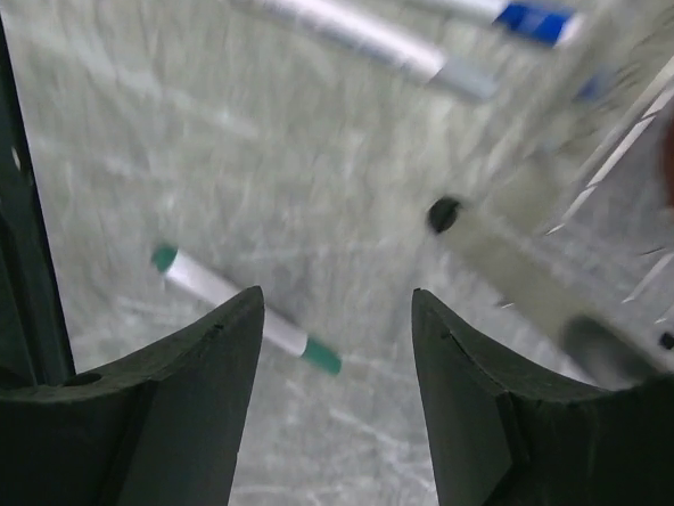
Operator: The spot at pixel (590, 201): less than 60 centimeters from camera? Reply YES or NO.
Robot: YES
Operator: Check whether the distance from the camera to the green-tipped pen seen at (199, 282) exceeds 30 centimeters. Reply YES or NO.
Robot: NO
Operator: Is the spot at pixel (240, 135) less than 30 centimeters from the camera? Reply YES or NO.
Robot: YES
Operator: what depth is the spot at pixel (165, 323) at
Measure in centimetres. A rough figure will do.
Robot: 23 centimeters
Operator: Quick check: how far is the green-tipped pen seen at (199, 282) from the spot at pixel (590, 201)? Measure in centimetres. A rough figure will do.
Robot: 22 centimeters
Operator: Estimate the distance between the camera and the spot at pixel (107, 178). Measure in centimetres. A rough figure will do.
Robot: 19 centimeters
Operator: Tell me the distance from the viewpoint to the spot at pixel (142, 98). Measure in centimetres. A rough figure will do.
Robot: 17 centimeters
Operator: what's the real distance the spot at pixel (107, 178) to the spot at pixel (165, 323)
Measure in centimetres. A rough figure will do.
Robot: 8 centimeters
